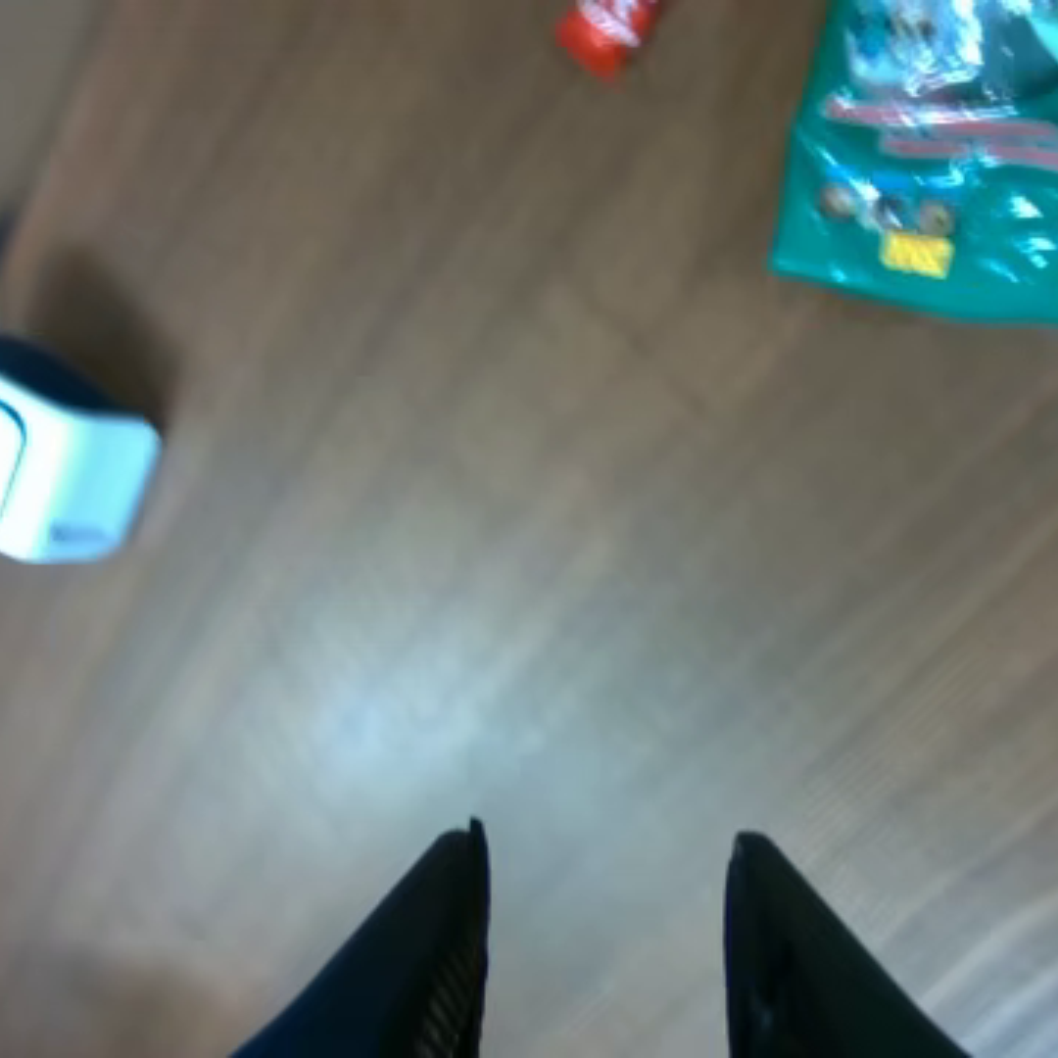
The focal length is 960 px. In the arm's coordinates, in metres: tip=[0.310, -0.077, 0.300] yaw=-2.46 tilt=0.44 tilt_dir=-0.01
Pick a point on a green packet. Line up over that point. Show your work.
Green packet: pixel (971, 210)
Spot straight below the gripper: (874, 506)
Error right in the image ~ 0.031 m
Error up in the image ~ 0.109 m
Image right, in the arm's axes = (cos(yaw), sin(yaw)) = (cos(-2.46), sin(-2.46)) = (-0.777, -0.630)
Image up, in the arm's axes = (-sin(yaw), cos(yaw)) = (0.630, -0.777)
Move = error right * image right + error up * image up = 0.031 * (-0.777, -0.630) + 0.109 * (0.630, -0.777) = (0.045, -0.104) m
New position = tip + move = (0.310, -0.077) + (0.045, -0.104) = (0.355, -0.181) m
Distance to move = sqrt(0.045**2 + (-0.104)**2) = 0.113 m
Lined up before moving (within 0.02 m)? 0.113 >= 0.02, so no
